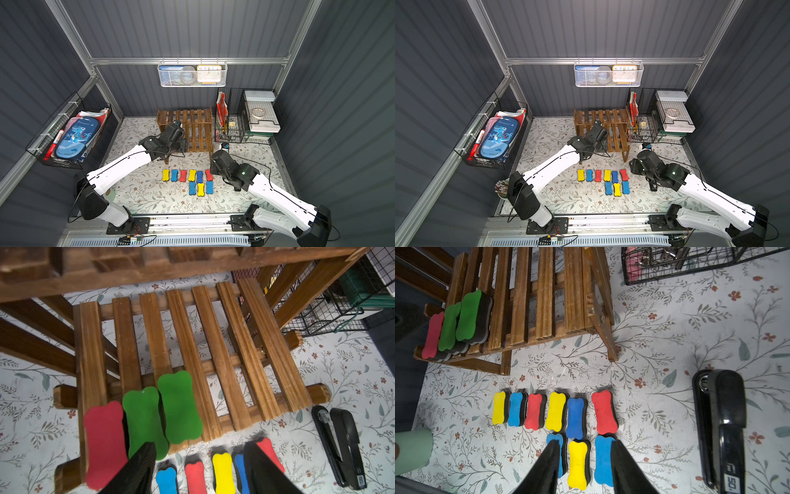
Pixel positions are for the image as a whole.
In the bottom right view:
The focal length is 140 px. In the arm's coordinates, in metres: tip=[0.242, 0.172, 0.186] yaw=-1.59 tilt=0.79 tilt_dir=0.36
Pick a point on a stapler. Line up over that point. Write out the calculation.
Stapler: at (722, 424)
Going straight down, the gripper lands at: (620, 422)
Error right in the image ≈ 0.130 m
Error up in the image ≈ 0.007 m
Image right, in the arm's axes = (cos(yaw), sin(yaw)) = (cos(-1.59), sin(-1.59)) = (-0.019, -1.000)
Image up, in the arm's axes = (-sin(yaw), cos(yaw)) = (1.000, -0.019)
Move = error right × image right + error up × image up = 0.130 × (-0.019, -1.000) + 0.007 × (1.000, -0.019) = (0.005, -0.130) m
Goal = tip + move = (0.242, 0.172) + (0.005, -0.130) = (0.247, 0.042) m
Length of the move = √(0.005² + (-0.130)²) = 0.130 m
Already lined up (within 0.02 m)? 0.130 ≥ 0.02, so no
